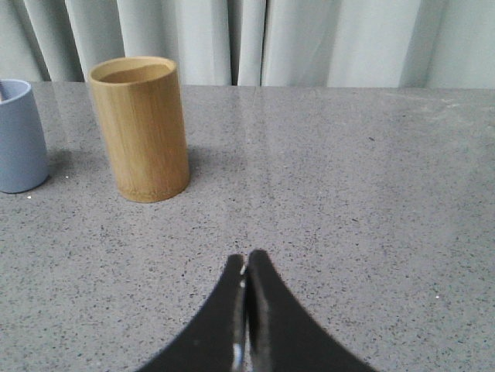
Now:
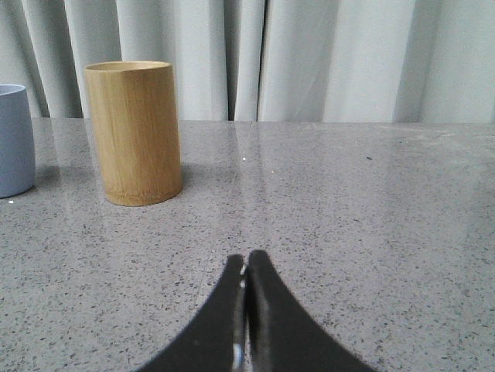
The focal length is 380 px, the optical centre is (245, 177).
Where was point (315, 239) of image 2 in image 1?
[315, 243]
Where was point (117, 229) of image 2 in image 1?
[132, 231]
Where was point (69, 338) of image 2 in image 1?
[103, 354]
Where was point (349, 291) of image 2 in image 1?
[345, 304]
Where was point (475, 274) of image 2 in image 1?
[458, 285]
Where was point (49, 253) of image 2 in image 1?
[73, 260]
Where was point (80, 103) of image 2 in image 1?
[80, 66]
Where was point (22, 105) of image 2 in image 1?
[30, 105]
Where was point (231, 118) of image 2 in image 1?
[235, 82]
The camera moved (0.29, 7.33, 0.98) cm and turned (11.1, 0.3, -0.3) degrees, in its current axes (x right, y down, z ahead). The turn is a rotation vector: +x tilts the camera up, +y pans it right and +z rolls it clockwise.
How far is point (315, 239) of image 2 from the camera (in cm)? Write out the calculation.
Match in image 1: (315, 243)
Lens distortion: small
With the camera's turn undone = (315, 243) rotated by (-11.1, -0.3, 0.3) degrees = (316, 323)
Disparity in y = 323 - 239 = 84 px
Pixels from centre = 323 - 177 = 146 px
Depth = (focal length × move down - pixels from centre × move ahead) / disparity = (380 × 7.33 - 146 × 0.98) / 84 = (2785.4 - 143.08) / 84 = 2642.32 / 84 = 31.5 cm
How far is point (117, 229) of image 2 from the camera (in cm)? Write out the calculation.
Match in image 1: (132, 231)
Lens distortion: small
With the camera's turn undone = (132, 231) rotated by (-11.1, -0.3, 0.3) degrees = (124, 309)
Disparity in y = 309 - 229 = 80 px
Pixels from centre = 309 - 177 = 132 px
Depth = (focal length × move down - pixels from centre × move ahead) / disparity = (380 × 7.33 - 132 × 0.98) / 80 = (2785.4 - 129.36) / 80 = 2656.04 / 80 = 33.2 cm
